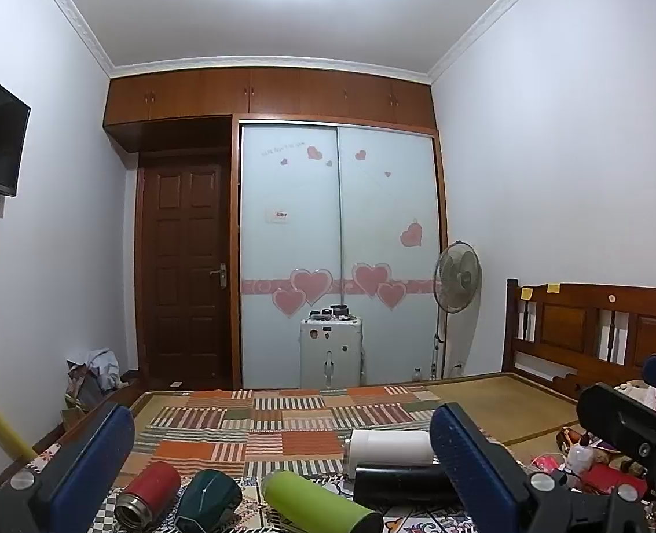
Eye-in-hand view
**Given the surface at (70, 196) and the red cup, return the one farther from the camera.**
the surface at (70, 196)

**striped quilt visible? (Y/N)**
Y

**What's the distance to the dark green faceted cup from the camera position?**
~0.336 m

